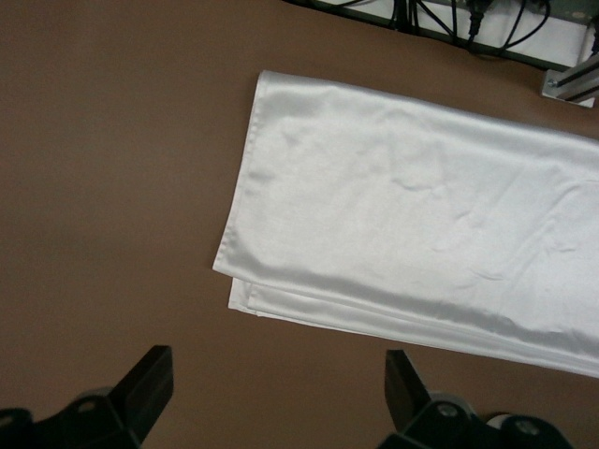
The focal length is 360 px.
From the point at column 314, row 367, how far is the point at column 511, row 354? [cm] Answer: Around 30.2 centimetres
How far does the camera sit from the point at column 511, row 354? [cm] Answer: Around 55.2 centimetres
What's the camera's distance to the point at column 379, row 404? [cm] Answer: Around 55.6 centimetres
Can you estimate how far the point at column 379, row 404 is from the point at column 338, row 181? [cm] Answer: Around 34.8 centimetres
